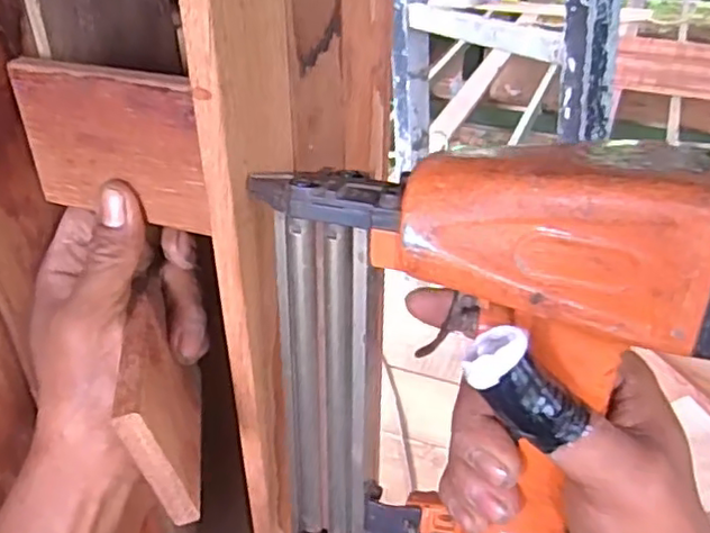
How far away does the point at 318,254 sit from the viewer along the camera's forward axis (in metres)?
0.276

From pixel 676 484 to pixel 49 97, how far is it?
288 millimetres

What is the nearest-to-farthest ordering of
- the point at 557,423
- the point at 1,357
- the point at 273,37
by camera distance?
the point at 557,423, the point at 273,37, the point at 1,357

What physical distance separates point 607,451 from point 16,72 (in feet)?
0.907

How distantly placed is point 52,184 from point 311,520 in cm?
20.5

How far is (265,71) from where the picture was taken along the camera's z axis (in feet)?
0.937

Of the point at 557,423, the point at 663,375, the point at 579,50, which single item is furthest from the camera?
the point at 663,375

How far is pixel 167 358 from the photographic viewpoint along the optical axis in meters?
0.302

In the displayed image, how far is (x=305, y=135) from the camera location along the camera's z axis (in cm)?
33.5

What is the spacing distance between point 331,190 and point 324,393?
96mm

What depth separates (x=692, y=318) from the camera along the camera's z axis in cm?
20.9

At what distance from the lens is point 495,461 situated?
0.264 m

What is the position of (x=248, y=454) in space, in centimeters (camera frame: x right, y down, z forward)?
(-5.5, 9.8, 35.2)

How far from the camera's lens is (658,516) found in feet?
0.775

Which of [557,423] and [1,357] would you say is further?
[1,357]

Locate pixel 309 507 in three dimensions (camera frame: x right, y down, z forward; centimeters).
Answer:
(-2.3, 12.0, 33.8)

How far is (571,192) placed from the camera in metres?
0.211

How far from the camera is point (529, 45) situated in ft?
3.357

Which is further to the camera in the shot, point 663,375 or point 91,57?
point 663,375

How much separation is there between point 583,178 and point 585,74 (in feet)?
2.636

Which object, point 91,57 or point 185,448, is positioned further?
point 91,57

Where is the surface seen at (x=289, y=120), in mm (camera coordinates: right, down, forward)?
(-30, -65, 315)

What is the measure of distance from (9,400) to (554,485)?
25.6 centimetres
